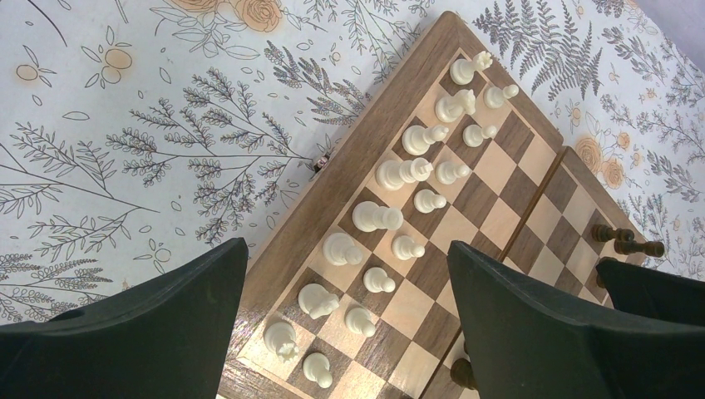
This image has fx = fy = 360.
How deep is the dark pawn near (603, 233) relative to the fingertips, in the gripper's pointing direction in mm?

Projected onto the approach axis, the distance from the fingertips to the dark pawn near (603, 233) comes to 92 millimetres.

How far am I from the board near (390, 365), measured at the fingertips in mm?

Distance from the claw tips to the board near (390, 365) is estimated at 124 millimetres.

Which side would I find the dark pawn near (603, 233) on relative to my fingers, left or right?

In this image, the dark pawn near (603, 233) sits on the gripper's right.

